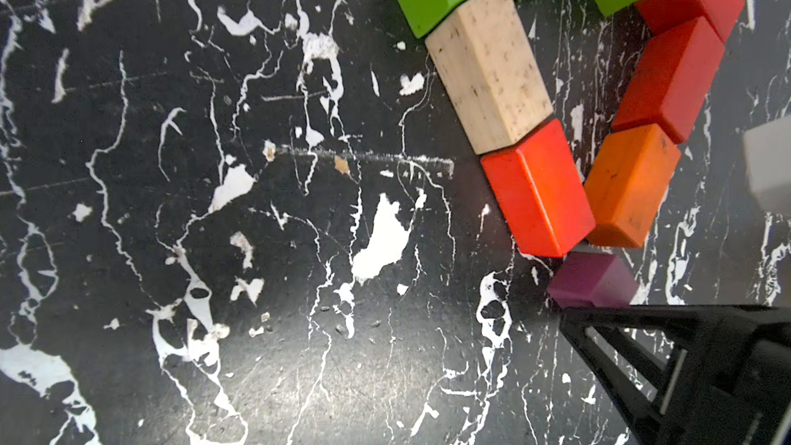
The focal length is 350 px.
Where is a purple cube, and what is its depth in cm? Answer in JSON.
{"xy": [591, 281], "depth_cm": 19.5}
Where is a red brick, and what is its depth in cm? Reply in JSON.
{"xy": [536, 190], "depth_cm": 16.9}
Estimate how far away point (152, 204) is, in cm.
14.0
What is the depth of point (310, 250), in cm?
16.4
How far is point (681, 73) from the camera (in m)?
0.195
